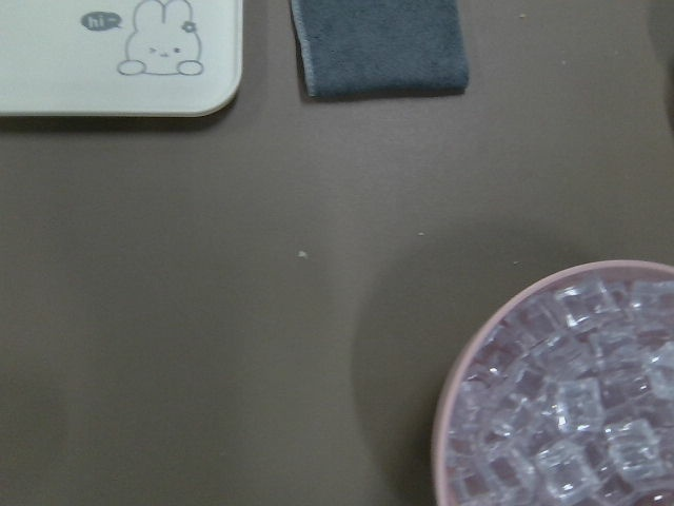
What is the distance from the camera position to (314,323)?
0.326 metres

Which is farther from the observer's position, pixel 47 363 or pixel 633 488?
pixel 47 363

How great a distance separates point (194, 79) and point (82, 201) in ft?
0.380

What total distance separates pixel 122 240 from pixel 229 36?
16.8 cm

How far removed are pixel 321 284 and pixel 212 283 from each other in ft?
0.241

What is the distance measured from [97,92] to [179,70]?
5.9cm

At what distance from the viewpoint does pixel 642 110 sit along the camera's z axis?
377 millimetres

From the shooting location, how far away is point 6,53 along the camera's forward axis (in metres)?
0.346

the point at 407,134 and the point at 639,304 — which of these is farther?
the point at 407,134

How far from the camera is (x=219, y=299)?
1.066ft

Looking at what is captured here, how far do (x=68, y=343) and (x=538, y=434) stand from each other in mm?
289

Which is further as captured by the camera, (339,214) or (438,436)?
(339,214)

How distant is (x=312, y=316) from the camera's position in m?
0.327

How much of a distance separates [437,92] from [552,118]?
90 millimetres

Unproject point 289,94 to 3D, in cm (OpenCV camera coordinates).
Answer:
(-3.6, -11.5, 35.7)

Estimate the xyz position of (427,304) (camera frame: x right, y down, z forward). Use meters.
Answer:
(0.061, 0.036, 0.334)

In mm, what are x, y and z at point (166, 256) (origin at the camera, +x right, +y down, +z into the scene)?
(-115, 3, 328)

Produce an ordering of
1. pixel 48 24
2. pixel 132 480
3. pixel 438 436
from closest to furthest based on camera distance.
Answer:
pixel 438 436
pixel 132 480
pixel 48 24

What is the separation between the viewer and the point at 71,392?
1.006 ft

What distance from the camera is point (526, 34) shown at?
15.03 inches

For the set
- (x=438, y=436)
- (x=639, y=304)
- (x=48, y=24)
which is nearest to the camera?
(x=438, y=436)

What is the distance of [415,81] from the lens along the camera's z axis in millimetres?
354

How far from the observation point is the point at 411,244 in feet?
1.123
